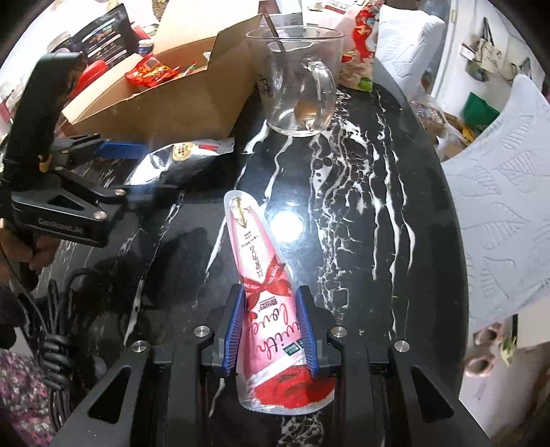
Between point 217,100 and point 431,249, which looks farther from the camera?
point 217,100

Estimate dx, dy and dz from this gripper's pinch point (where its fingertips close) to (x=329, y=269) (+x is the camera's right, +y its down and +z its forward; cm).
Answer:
(3.9, -1.3, 1.0)

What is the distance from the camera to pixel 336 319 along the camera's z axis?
0.123 m

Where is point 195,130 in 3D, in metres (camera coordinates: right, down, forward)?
(-0.079, -0.110, 0.195)

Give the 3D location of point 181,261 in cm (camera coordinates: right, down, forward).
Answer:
(-6.9, 2.1, 15.3)

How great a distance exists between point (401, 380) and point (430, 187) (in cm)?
18.8

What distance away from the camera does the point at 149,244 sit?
163 millimetres

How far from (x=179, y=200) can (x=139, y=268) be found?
0.233ft

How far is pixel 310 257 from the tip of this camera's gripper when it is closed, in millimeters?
37

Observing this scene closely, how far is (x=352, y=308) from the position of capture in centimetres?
12.5

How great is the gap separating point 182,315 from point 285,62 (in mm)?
204

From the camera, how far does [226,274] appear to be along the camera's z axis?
0.476 ft

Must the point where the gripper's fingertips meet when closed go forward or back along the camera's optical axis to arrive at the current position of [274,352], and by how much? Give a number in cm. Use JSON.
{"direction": "back", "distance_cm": 2.8}

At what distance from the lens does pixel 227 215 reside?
0.487 ft

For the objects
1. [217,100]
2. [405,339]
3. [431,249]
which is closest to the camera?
[405,339]

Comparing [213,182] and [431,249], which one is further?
[213,182]

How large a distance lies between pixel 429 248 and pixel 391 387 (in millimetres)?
128

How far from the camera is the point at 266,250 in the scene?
0.132 m

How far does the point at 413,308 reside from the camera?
0.388 feet

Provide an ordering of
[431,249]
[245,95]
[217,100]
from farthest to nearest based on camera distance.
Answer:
[245,95]
[217,100]
[431,249]

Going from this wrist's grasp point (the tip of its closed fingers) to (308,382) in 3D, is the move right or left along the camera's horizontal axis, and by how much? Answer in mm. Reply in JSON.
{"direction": "right", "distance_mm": 19}

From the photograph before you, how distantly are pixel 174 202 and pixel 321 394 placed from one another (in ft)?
0.536

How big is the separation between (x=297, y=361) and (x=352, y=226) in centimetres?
10.3

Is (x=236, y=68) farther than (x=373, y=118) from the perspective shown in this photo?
No

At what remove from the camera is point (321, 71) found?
0.366ft

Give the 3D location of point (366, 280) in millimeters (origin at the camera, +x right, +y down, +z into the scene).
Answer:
(65, 31, 133)

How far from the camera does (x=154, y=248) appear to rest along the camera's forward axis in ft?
0.528
